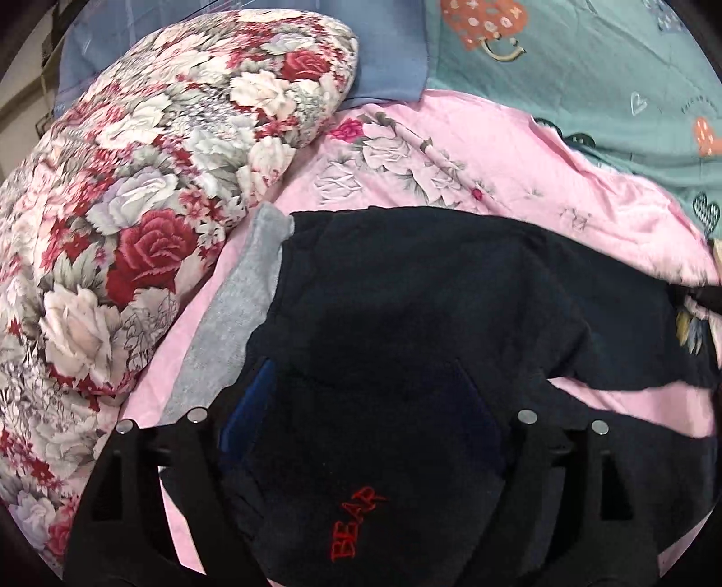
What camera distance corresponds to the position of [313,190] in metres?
0.282

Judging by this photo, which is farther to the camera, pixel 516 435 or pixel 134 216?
pixel 134 216

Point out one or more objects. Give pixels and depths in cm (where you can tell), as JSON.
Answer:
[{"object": "grey inner band", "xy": [235, 307]}, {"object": "blue pillow", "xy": [388, 54], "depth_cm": 33.9}, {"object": "teal printed cover", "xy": [587, 68]}, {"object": "rolled red-and-white floral quilt", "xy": [136, 181], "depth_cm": 14.5}, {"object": "pink floral sheet", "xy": [451, 149], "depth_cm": 32.9}]

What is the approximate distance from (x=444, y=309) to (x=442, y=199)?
14.3 cm

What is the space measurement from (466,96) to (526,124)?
0.116m

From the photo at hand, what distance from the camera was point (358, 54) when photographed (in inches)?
13.70

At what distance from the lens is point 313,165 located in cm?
31.0

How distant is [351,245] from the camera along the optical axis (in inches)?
8.01

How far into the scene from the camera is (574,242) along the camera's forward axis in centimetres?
23.1

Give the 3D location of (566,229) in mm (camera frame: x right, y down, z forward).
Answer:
(242, -68, 255)

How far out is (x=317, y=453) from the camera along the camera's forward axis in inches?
5.06

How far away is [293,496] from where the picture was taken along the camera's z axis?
114 mm

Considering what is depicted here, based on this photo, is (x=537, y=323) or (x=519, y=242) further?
(x=519, y=242)

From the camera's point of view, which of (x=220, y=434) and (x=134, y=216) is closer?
(x=220, y=434)

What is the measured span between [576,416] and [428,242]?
0.170 metres

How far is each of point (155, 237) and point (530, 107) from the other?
23.49 inches

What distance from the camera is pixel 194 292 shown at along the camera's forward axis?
0.679 ft

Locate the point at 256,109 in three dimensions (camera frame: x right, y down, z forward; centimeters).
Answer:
(-10.5, -17.8, 22.3)
